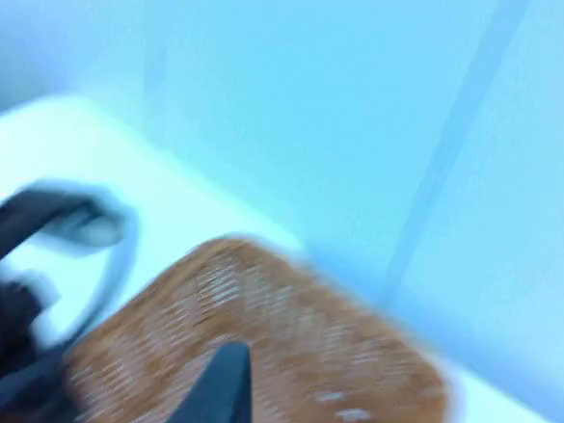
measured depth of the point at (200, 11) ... 62.1 cm
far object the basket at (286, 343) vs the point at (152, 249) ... The point at (152, 249)
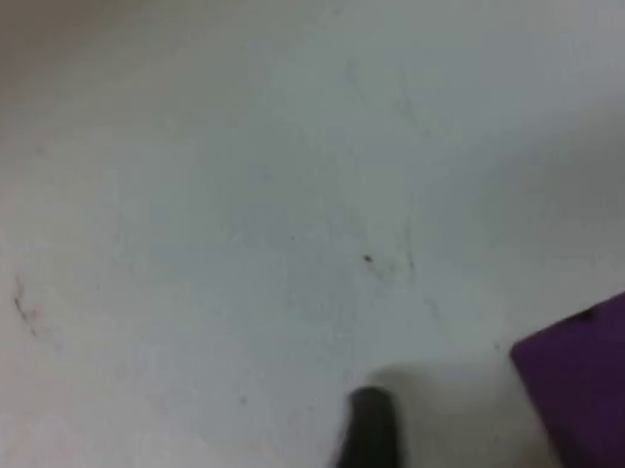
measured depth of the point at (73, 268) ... 13.6 cm
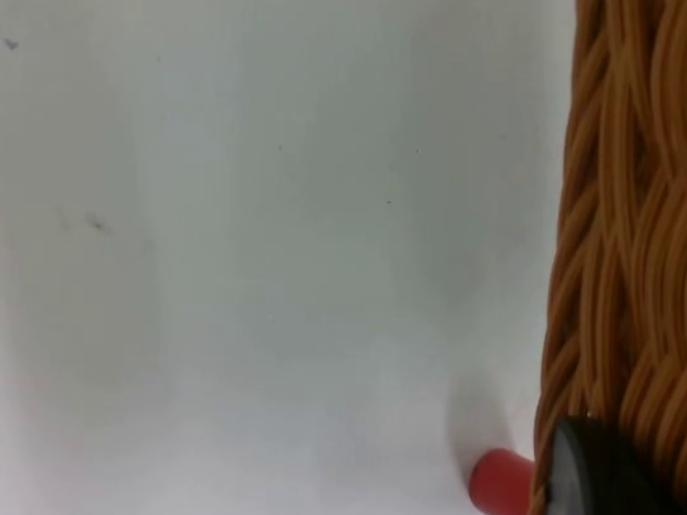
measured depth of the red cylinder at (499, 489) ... 31.3 cm
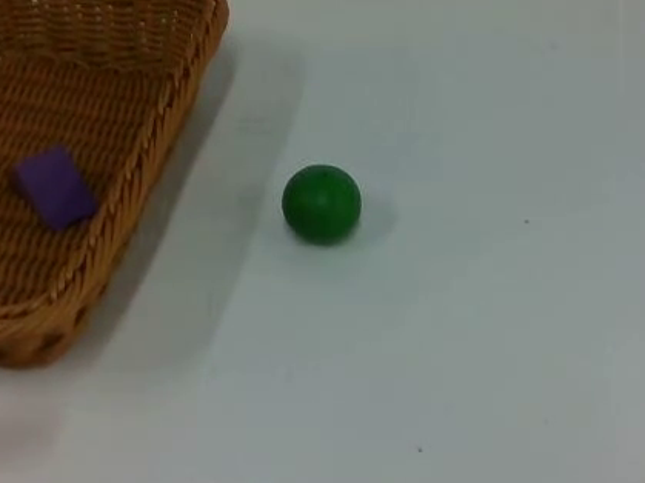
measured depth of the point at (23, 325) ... 42.6 cm
